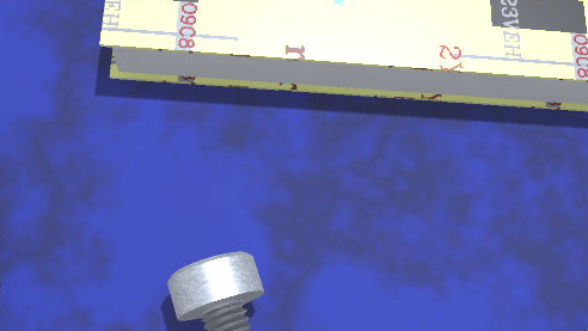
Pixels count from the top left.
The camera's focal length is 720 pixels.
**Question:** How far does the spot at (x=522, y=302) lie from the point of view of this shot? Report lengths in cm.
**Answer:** Approximately 16.9 cm.

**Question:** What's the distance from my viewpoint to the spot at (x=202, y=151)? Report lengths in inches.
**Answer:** Close to 6.8 in.

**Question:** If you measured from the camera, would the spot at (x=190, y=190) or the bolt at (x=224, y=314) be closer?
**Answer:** The bolt at (x=224, y=314) is closer to the camera.

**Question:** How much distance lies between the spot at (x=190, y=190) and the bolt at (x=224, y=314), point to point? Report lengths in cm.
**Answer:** approx 3.5 cm

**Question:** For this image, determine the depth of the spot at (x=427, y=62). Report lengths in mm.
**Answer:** 169 mm or so.

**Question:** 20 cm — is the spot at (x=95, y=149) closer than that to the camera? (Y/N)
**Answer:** Y.

